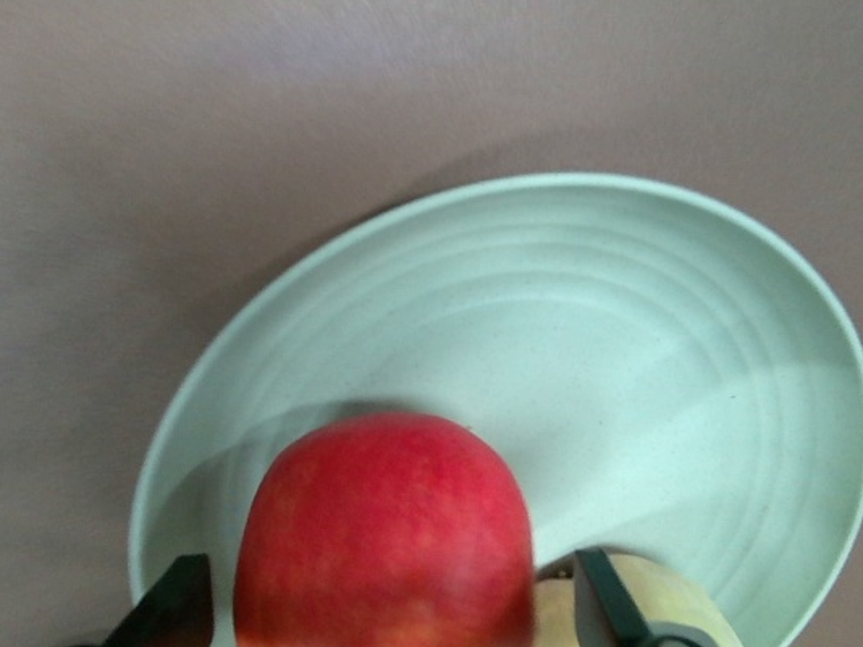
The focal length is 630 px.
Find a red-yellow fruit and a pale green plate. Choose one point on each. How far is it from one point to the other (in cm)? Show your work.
Red-yellow fruit: at (383, 568), depth ~ 11.7 cm
Pale green plate: at (692, 353), depth ~ 18.8 cm
Difference in the image plane ~ 9.5 cm
Depth difference = 18.8 - 11.7 = 7.1 cm
Straight-line distance = sqrt(difference in the image plane**2 + depth difference**2) = sqrt(9.5**2 + 7.1**2) = 11.9 cm
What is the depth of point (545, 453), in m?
0.195
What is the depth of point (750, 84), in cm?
16.7
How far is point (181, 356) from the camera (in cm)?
16.9
